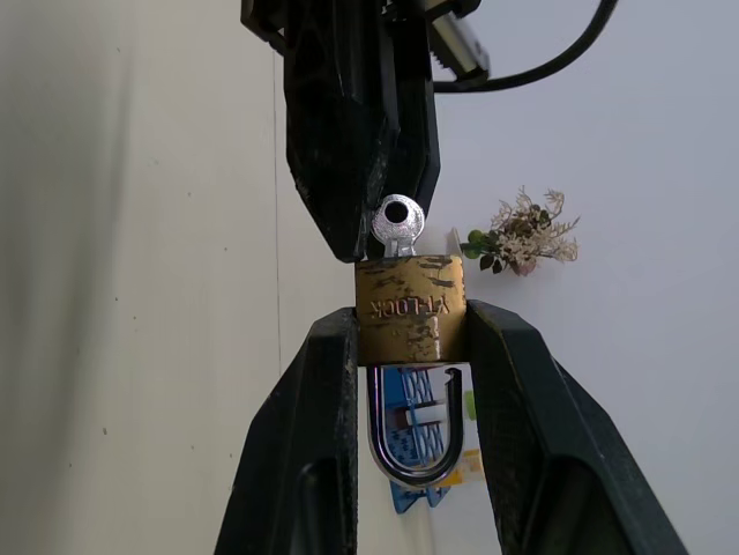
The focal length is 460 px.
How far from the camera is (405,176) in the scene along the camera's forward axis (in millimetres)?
114

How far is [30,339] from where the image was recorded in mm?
183

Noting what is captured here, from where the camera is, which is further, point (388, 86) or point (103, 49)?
point (103, 49)

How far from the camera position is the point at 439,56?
5.78 inches

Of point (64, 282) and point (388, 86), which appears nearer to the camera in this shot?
point (388, 86)

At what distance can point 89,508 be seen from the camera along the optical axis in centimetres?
18.6

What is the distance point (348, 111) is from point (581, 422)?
0.257 feet

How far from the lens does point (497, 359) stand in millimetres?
78

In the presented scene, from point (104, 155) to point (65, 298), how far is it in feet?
0.29

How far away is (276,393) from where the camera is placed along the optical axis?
0.235ft

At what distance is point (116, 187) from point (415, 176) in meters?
0.20

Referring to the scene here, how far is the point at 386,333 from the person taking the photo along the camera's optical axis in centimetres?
9.8

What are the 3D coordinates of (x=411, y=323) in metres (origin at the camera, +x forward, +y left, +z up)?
(0.098, -0.010, -0.010)

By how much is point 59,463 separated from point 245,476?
0.543 feet

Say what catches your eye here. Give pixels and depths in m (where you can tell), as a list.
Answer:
- small silver key [396, 220]: 0.107 m
- brass padlock [411, 303]: 0.098 m
- silvery shackle [413, 458]

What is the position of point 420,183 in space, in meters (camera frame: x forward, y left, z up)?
(0.114, -0.014, 0.023)

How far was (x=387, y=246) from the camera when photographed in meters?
0.11

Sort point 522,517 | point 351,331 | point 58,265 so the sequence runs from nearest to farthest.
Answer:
point 522,517 → point 351,331 → point 58,265
